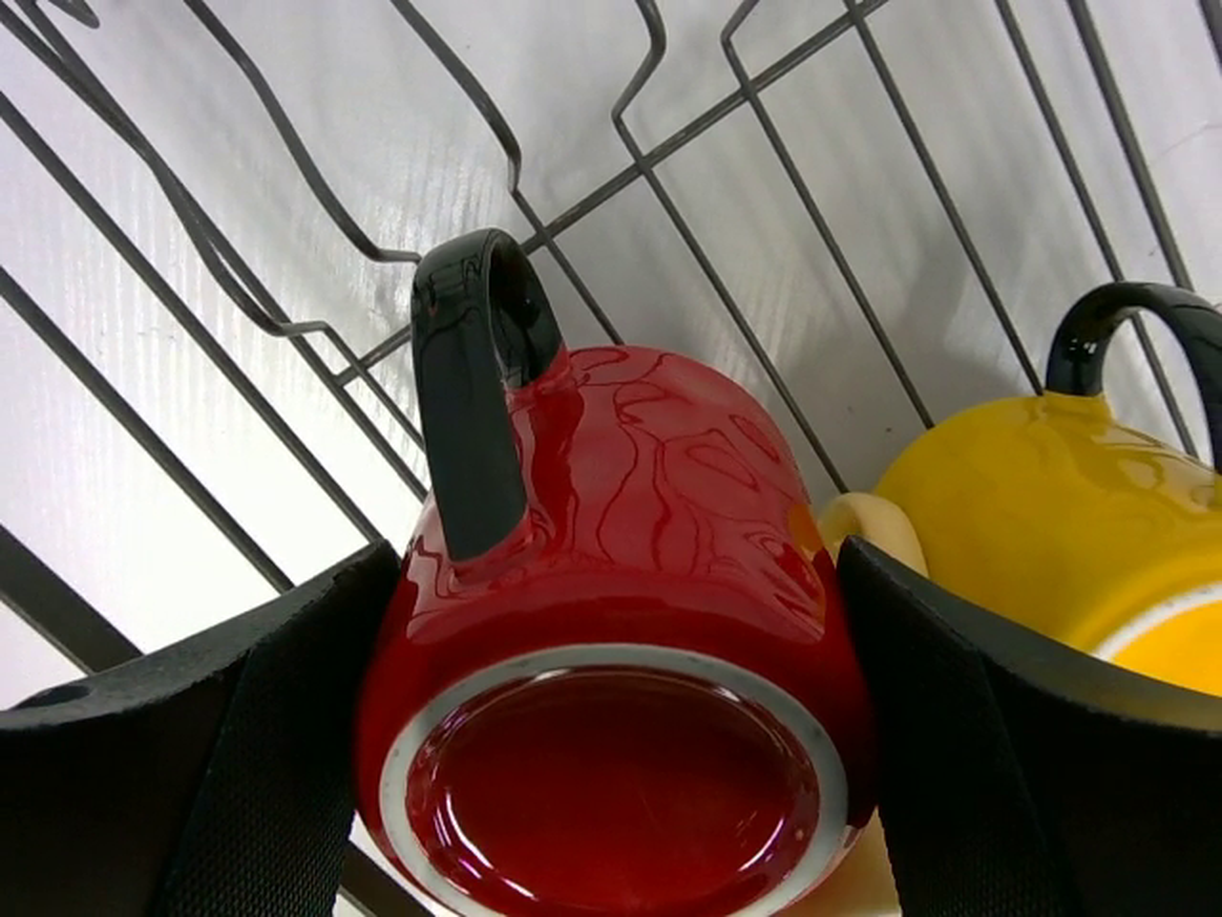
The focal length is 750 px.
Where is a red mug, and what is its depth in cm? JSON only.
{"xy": [631, 554], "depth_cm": 10.2}
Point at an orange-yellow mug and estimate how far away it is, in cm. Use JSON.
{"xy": [1070, 518], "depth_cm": 15.2}
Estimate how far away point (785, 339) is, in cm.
22.2
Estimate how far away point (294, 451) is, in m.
0.230
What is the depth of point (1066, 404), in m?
0.189
